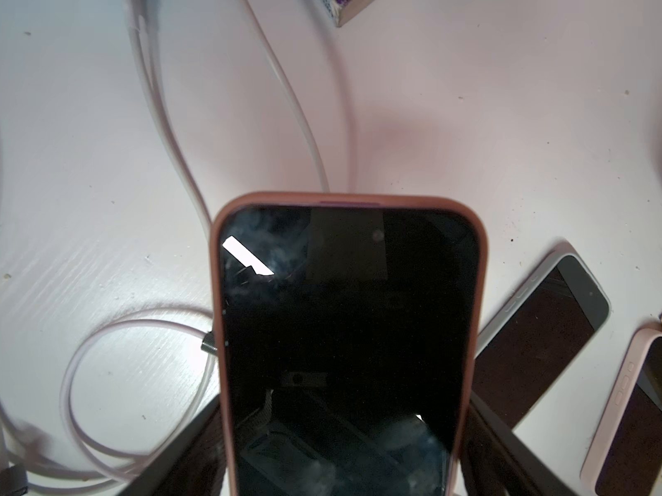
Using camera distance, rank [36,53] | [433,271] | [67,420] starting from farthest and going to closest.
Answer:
1. [67,420]
2. [36,53]
3. [433,271]

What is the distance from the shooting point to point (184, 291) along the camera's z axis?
18.1cm

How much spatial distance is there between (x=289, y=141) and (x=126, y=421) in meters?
0.198

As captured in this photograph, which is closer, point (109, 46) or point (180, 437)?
point (180, 437)

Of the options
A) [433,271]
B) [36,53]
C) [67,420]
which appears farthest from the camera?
[67,420]

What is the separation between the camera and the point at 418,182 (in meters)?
0.195

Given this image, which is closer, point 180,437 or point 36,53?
point 180,437

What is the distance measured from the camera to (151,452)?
7.43 inches

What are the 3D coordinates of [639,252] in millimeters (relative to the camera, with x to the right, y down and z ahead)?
(273, 4, 233)

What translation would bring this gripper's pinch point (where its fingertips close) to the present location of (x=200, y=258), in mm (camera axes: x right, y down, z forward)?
(-86, -44, 84)

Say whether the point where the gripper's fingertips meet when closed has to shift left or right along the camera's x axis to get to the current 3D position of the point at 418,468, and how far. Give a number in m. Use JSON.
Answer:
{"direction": "right", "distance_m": 0.024}

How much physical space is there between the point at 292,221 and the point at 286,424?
0.059 m

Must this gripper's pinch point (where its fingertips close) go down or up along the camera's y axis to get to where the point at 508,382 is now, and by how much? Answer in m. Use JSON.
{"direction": "down", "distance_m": 0.051}

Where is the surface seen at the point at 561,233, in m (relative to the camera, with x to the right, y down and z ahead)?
(0.188, -0.011, 0.218)

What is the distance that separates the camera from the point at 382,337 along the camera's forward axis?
0.081 metres

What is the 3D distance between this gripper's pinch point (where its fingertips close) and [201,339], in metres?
0.126

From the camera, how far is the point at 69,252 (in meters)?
0.169

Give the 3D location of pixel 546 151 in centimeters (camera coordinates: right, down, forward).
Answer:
(16.8, -7.0, 20.8)

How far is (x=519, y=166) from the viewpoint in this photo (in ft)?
0.674

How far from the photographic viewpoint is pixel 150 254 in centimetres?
17.6

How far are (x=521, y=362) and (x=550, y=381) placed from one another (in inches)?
1.36

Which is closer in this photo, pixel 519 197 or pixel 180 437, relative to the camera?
pixel 180 437

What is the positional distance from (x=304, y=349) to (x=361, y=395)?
0.023m

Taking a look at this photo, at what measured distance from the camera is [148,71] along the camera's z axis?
0.538ft

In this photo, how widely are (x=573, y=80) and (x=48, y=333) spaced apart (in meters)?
0.393

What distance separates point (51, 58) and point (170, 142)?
0.069 meters

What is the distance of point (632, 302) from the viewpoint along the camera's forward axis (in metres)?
0.238
